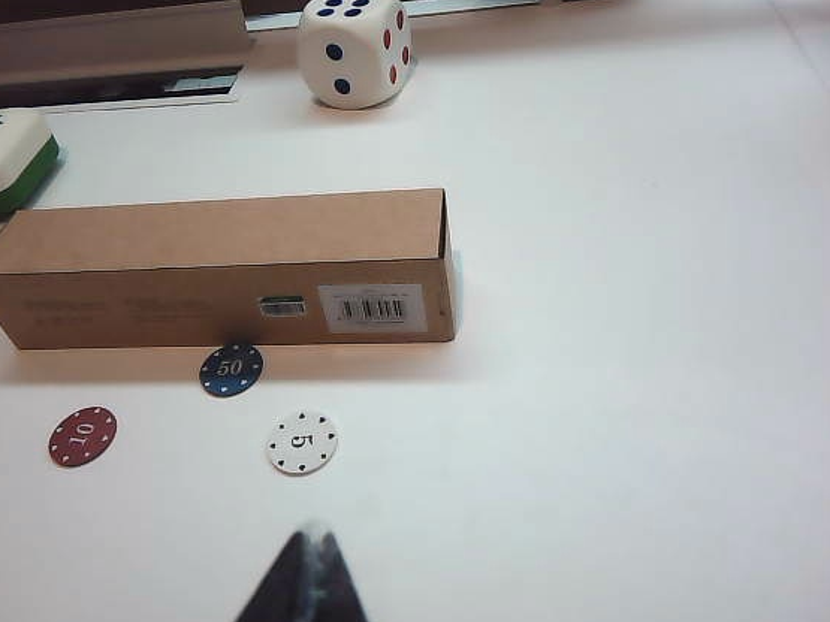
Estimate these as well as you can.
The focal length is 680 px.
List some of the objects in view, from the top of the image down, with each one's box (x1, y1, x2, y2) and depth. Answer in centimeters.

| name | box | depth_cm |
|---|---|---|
| blue poker chip | [199, 344, 263, 398] | 41.2 |
| red poker chip | [48, 407, 117, 466] | 39.2 |
| white poker chip | [266, 410, 338, 475] | 36.7 |

